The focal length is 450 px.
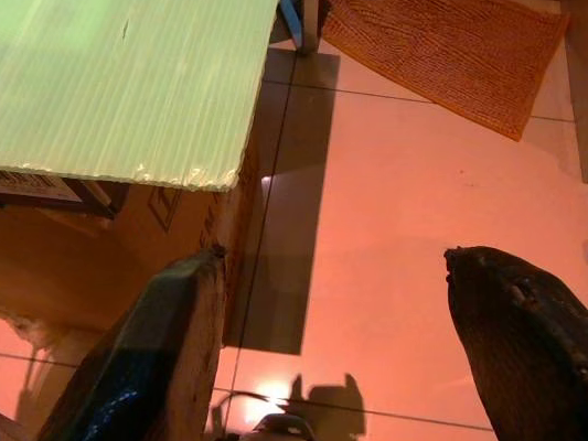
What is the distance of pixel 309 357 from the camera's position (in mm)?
681

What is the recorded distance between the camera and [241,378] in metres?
0.669

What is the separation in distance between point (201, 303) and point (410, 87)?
855 mm

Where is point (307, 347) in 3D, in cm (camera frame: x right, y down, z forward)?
(2.0, 19.7, 68.7)

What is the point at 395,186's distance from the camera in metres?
0.787

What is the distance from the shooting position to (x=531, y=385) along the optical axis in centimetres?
6.8

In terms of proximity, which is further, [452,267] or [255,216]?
[255,216]

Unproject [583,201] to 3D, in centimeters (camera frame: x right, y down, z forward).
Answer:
(52.2, -3.5, 78.5)

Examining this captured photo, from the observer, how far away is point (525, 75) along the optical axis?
867 mm

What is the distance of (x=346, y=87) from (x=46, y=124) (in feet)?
2.519

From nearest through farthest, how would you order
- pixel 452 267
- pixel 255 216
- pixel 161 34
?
pixel 452 267
pixel 161 34
pixel 255 216

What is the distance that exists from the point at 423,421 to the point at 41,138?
65.1 centimetres

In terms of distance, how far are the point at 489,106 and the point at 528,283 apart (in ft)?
2.844

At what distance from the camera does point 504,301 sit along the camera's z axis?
74 mm

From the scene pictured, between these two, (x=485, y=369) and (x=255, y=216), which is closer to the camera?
(x=485, y=369)

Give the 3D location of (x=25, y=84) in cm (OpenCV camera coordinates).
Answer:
(-9.7, -5.0, 16.2)

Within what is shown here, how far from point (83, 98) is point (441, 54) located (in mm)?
855

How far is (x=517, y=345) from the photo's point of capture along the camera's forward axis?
0.070 m

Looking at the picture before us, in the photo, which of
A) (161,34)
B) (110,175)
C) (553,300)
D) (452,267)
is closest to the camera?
(553,300)

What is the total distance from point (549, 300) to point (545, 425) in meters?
0.018

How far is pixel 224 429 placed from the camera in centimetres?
64.0

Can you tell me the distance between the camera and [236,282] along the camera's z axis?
28.15 inches
